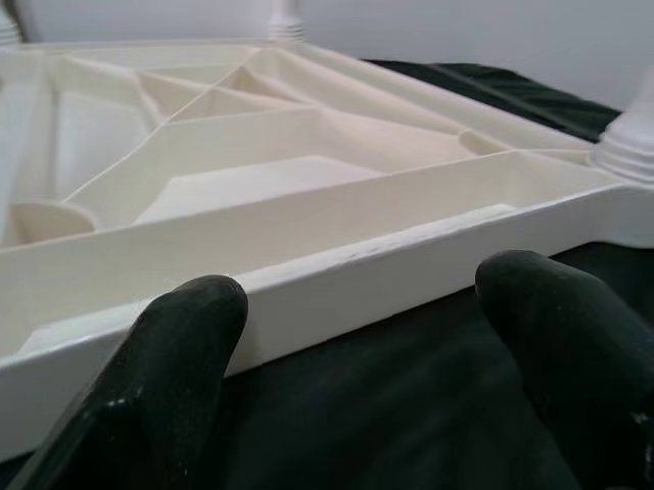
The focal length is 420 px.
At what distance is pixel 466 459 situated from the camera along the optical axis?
13.2 centimetres

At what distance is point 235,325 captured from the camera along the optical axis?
9.2 cm

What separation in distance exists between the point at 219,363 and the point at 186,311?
0.01 meters

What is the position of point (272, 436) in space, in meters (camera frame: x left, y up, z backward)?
(0.018, -0.064, -0.133)

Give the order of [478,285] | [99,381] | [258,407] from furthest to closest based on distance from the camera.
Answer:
[258,407] → [478,285] → [99,381]

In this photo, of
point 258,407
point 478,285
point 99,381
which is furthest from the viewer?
point 258,407

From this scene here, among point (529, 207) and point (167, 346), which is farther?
point (529, 207)

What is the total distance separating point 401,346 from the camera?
16.4cm

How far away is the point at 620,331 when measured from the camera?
63 mm

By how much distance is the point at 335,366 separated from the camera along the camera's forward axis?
6.09 inches

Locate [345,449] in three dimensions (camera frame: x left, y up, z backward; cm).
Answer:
(-0.6, -6.8, -13.2)

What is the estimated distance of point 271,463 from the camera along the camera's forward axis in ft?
0.41

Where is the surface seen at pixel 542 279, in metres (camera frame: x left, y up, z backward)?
(-0.042, -0.008, -0.080)

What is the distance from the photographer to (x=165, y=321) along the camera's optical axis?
0.236 ft

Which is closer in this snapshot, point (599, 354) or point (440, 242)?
point (599, 354)

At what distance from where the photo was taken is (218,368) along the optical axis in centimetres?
8.1

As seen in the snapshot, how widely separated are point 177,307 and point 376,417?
0.09 meters

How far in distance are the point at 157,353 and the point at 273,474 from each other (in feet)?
0.26

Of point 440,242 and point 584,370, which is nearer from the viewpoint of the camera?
point 584,370

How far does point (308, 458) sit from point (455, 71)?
0.60m

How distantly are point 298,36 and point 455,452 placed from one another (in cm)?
52.6

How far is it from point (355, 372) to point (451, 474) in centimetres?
4.5

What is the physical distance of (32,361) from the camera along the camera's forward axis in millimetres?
92
